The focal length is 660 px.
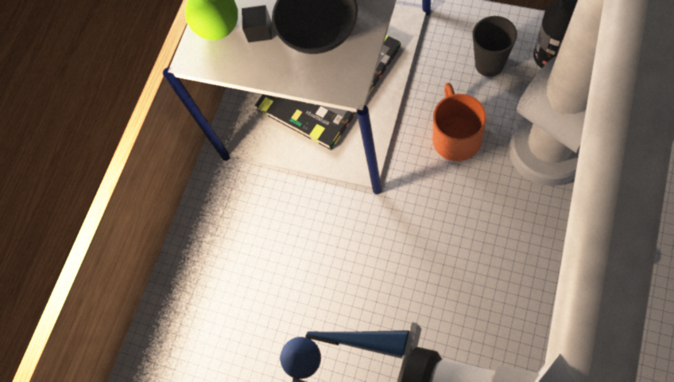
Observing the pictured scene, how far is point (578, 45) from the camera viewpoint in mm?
738

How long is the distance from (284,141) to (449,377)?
0.612 meters

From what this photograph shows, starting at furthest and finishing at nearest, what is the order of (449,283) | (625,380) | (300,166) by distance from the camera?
(300,166) > (449,283) > (625,380)

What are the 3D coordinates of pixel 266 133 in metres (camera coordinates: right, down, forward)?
(-0.117, -0.096, 1.101)

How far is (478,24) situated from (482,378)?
0.643 metres

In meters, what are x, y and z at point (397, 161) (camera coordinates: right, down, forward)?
(0.097, -0.047, 1.063)

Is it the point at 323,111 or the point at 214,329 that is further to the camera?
the point at 323,111

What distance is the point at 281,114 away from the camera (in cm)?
109.1

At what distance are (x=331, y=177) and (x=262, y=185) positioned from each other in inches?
4.52

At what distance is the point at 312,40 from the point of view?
839mm

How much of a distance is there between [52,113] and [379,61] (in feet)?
5.103

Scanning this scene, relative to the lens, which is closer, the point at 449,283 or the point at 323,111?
the point at 449,283

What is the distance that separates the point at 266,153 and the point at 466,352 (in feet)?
1.445

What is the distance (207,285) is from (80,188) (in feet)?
4.224

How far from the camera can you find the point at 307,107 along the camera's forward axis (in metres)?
1.090

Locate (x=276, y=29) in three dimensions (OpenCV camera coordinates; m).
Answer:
(-0.075, -0.197, 0.813)

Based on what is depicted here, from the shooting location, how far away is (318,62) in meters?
0.831

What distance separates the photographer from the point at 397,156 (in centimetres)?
106.6

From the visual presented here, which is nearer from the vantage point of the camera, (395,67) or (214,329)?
(214,329)

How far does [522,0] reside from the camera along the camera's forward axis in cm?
218.9

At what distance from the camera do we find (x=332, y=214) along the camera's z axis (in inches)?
41.12

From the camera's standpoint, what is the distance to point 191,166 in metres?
1.093

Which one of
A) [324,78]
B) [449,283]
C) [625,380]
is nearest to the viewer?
[625,380]
